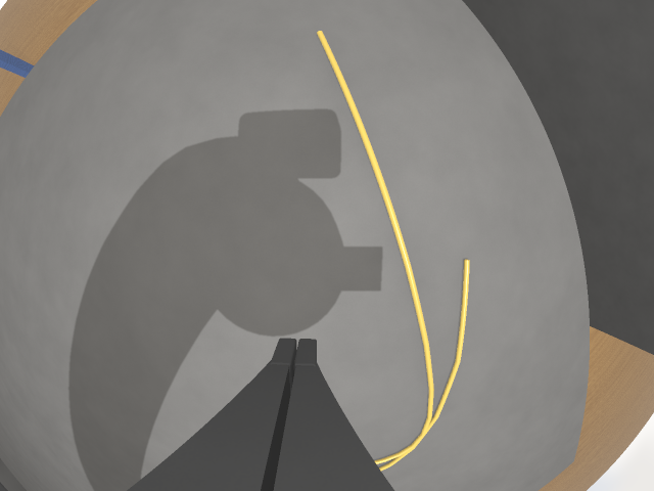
Estimate how far from the lens the surface at (x=468, y=157) is. (Unit: centimetres) Round it.
Approximately 15 cm.

The surface at (x=432, y=212) is how far from the camera (centimetres)? Round it.
Approximately 16 cm.

How far does the surface at (x=107, y=323) lie from the point of view of this shot (centimetres)? Round it.
Approximately 16 cm.

